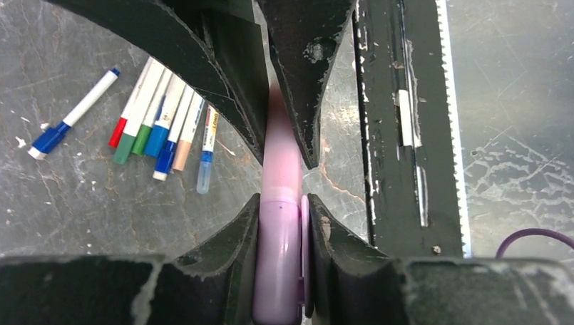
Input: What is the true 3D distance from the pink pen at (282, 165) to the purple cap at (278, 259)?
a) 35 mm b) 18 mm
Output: a
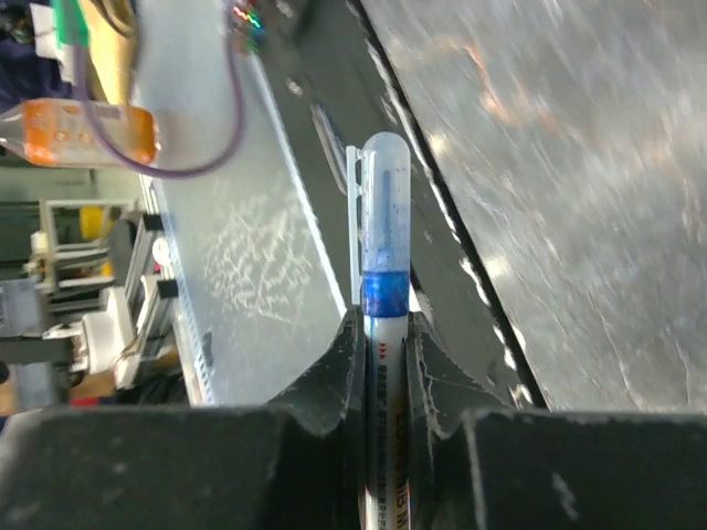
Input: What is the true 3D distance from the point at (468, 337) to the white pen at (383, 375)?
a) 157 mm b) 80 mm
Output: a
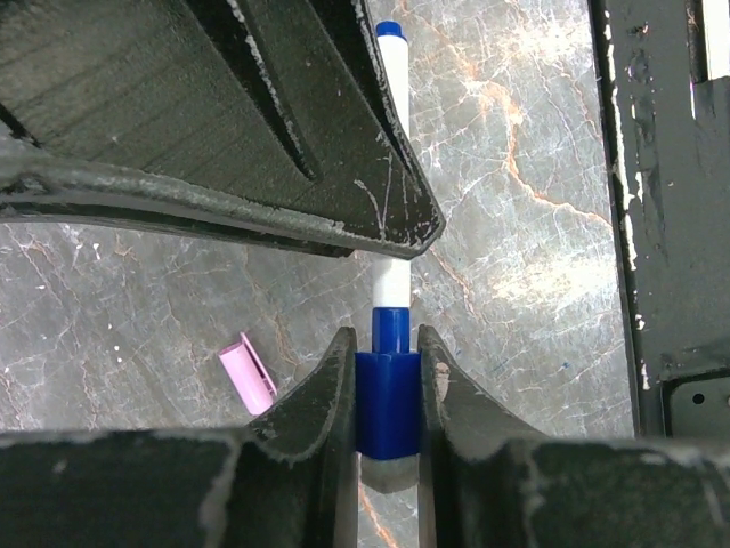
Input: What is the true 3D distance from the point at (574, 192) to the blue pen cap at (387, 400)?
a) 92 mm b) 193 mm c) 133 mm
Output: b
